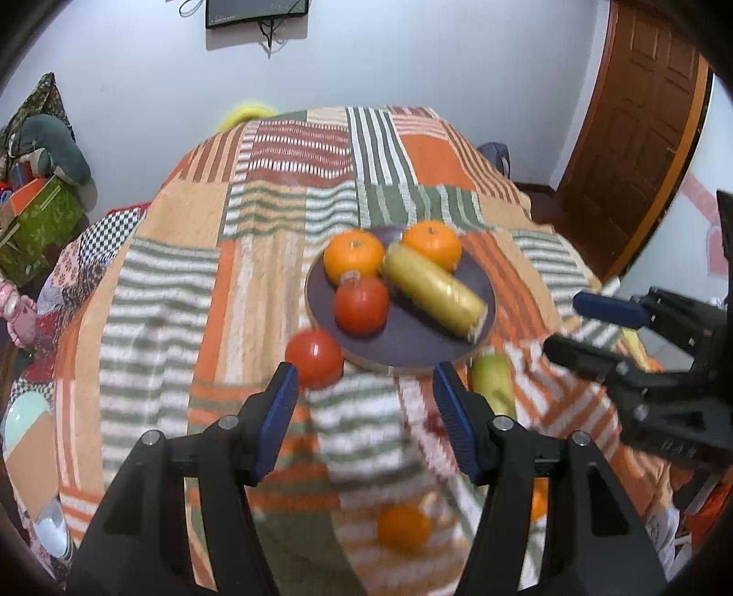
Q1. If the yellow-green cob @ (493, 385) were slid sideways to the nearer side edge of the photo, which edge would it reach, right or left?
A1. Right

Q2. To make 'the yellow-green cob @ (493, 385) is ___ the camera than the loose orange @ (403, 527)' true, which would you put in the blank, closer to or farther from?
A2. Farther from

